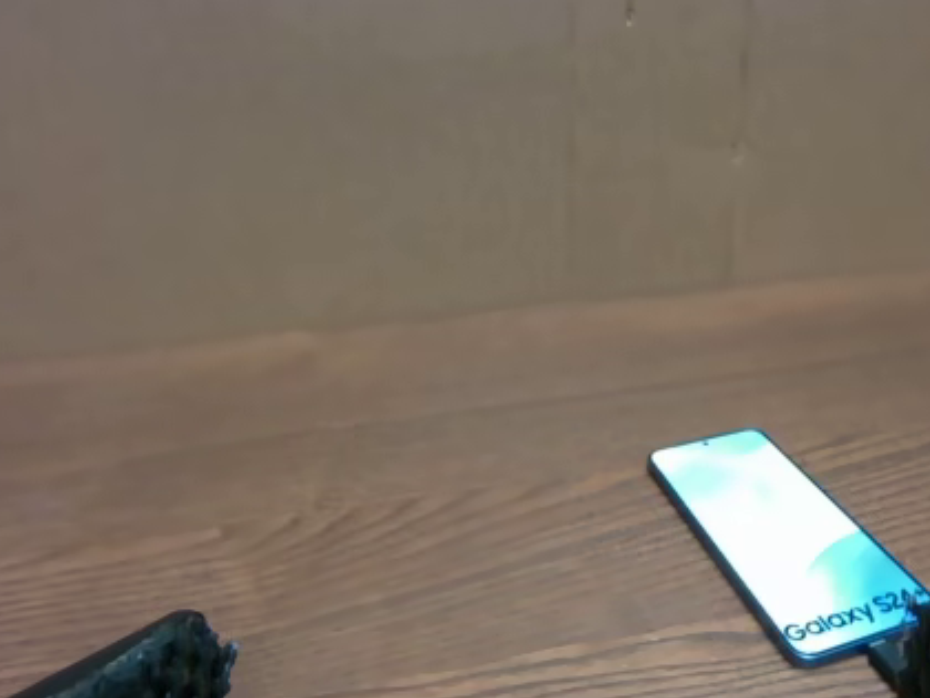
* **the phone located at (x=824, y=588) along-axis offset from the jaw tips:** 183 millimetres.
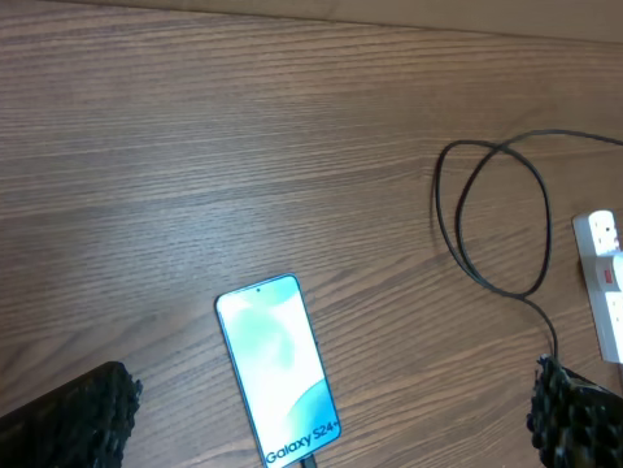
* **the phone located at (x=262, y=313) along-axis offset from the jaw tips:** 229 millimetres.
